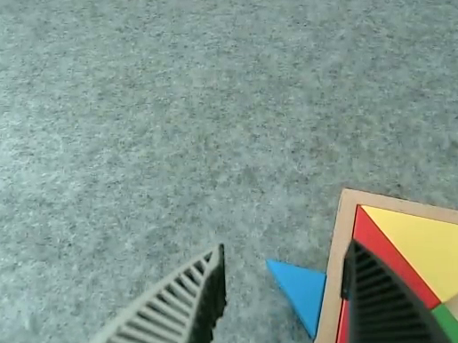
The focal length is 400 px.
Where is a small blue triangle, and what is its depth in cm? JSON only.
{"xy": [301, 284], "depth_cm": 21.5}
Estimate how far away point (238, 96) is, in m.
0.301
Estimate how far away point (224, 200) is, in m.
0.251
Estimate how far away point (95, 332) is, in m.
0.211
